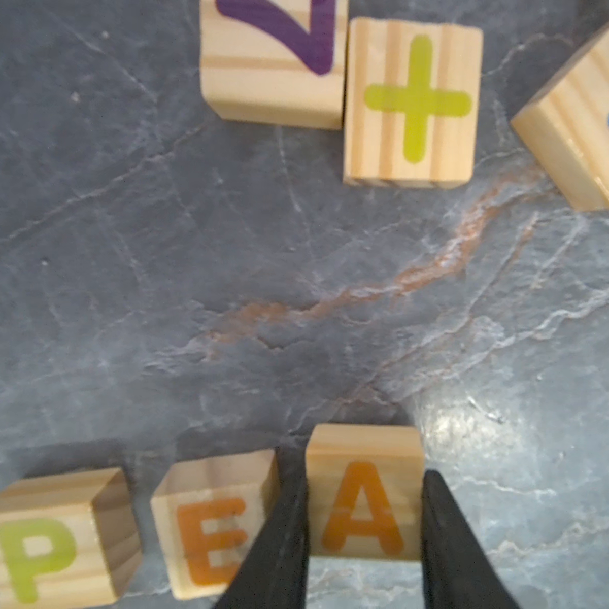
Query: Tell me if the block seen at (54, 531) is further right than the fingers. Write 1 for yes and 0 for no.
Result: 0
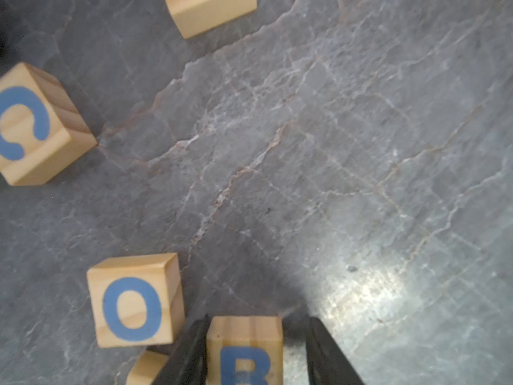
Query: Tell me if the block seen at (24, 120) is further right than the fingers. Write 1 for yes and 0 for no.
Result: 0
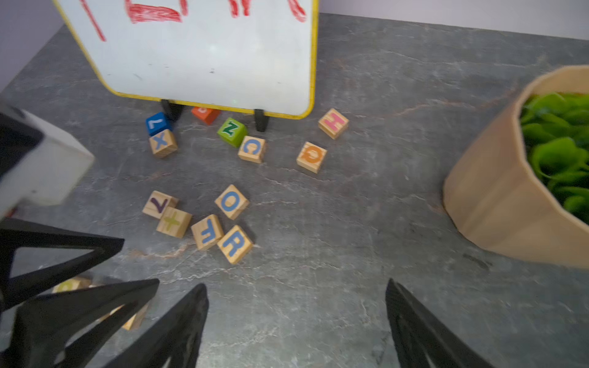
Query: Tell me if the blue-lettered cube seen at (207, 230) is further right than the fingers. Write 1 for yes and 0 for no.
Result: 0
